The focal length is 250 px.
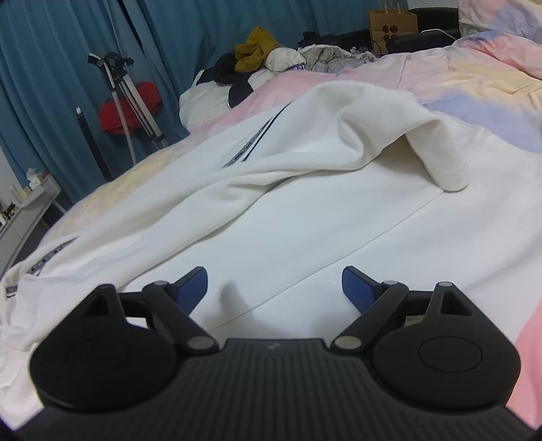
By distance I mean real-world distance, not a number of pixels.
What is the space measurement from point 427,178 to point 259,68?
1.002m

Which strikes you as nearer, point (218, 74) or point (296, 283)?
point (296, 283)

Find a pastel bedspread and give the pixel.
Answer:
(474,78)

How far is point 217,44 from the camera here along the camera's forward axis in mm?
1224

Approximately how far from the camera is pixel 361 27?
1267mm

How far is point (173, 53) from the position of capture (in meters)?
1.191

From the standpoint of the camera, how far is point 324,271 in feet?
0.608

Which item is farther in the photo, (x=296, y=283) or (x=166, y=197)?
(x=166, y=197)

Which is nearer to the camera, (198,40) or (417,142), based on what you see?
(417,142)

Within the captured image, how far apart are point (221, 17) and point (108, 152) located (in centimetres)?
112.8

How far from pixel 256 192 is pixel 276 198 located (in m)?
0.022

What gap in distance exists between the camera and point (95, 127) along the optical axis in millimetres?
1302

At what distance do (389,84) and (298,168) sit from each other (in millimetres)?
300

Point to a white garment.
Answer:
[305,210]

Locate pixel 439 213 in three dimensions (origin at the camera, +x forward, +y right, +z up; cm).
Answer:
(18.7, 14.2, 0.0)

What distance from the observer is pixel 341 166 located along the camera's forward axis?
0.251m

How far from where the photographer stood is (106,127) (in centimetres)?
120.7

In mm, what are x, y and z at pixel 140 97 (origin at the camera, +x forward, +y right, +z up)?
(1085, -717, 610)

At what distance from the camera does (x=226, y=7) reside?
3.573 ft
